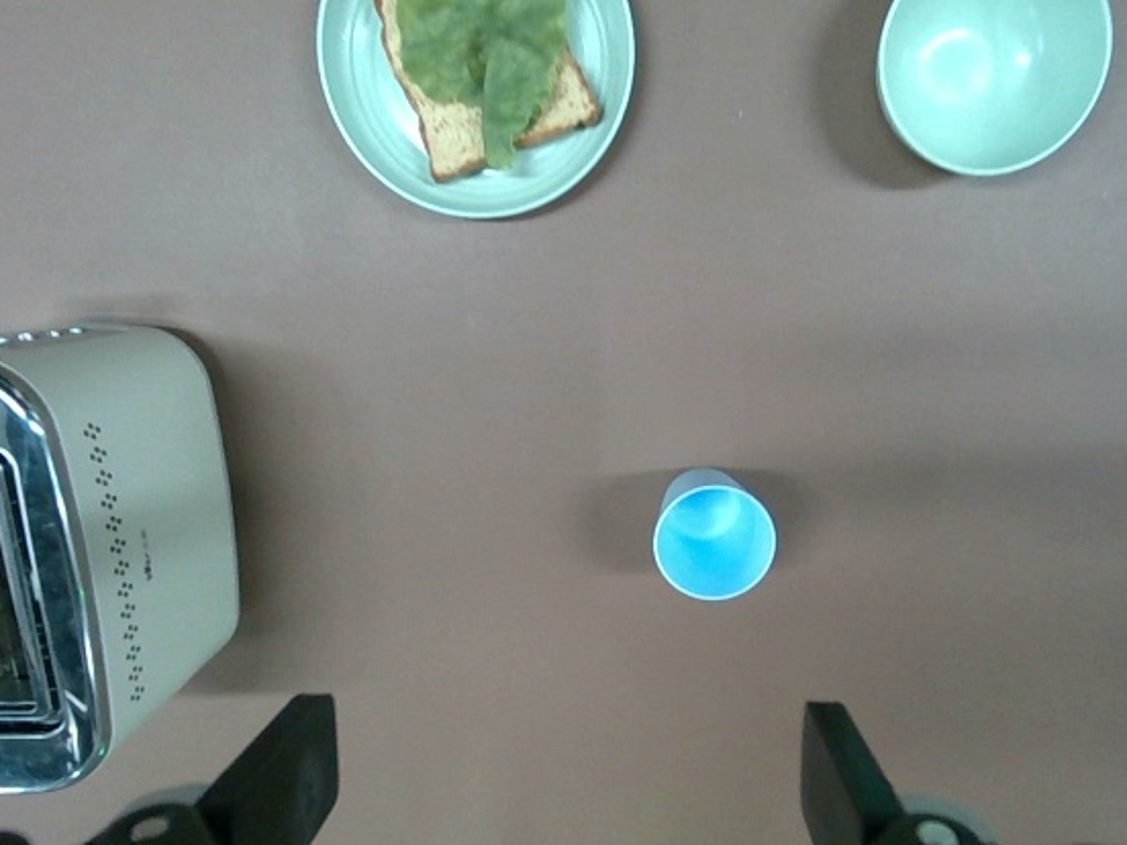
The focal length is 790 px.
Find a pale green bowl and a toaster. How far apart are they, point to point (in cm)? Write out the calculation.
Pale green bowl: at (997, 33), depth ≈ 49.1 cm
Toaster: at (99, 560), depth ≈ 42.7 cm
Difference across the image ≈ 61.1 cm
Depth difference = 49.1 − 42.7 = 6.4 cm
Distance = √(difference across the image² + depth difference²) = √(61.1² + 6.4²) = 61.4 cm
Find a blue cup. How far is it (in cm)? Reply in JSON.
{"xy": [717, 537], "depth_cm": 56.9}
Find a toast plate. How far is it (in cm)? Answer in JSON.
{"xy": [376, 119], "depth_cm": 51.2}
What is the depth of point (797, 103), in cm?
51.8
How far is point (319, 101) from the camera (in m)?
0.521
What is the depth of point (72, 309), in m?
0.555
